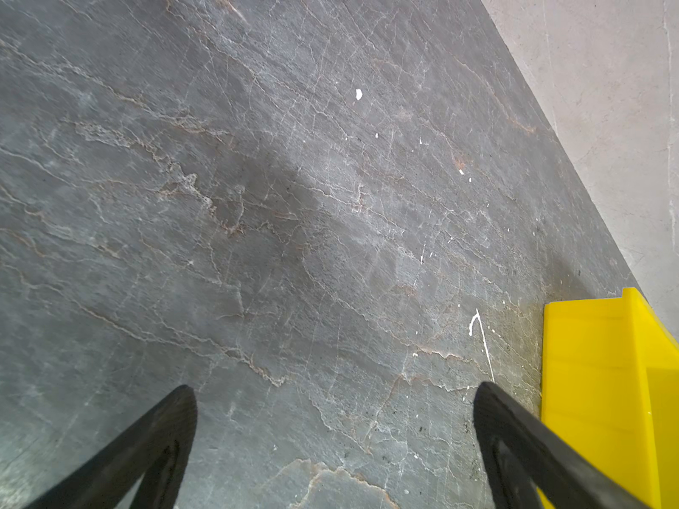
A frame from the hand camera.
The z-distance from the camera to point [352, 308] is 19 centimeters.
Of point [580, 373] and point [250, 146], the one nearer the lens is point [250, 146].
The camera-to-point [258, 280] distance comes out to 16 centimeters.
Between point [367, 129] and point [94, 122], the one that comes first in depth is point [94, 122].
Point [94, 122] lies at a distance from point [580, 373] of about 40 centimeters.
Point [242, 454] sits 14 centimeters from the camera.
